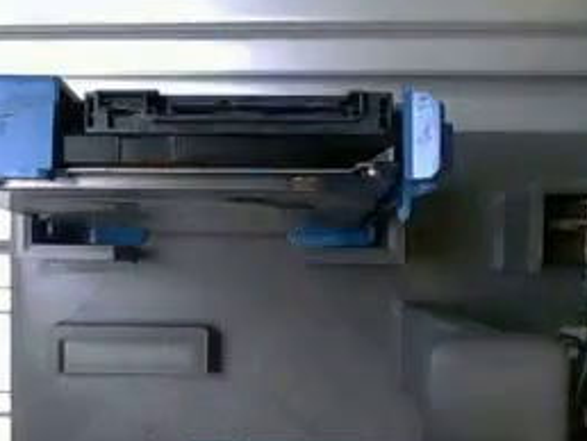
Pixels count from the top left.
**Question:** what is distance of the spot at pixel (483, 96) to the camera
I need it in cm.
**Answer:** approximately 32.6 centimetres

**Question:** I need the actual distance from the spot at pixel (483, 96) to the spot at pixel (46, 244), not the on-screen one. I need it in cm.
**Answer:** approximately 16.0 centimetres

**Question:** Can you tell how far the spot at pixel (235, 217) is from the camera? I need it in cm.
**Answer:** approximately 31.0 centimetres

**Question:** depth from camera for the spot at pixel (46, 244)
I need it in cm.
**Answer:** approximately 29.0 centimetres

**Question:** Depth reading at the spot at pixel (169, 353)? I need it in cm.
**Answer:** approximately 30.4 centimetres

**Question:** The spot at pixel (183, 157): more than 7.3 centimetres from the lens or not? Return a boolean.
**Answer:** true

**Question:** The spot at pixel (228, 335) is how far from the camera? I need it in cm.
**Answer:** approximately 31.5 centimetres

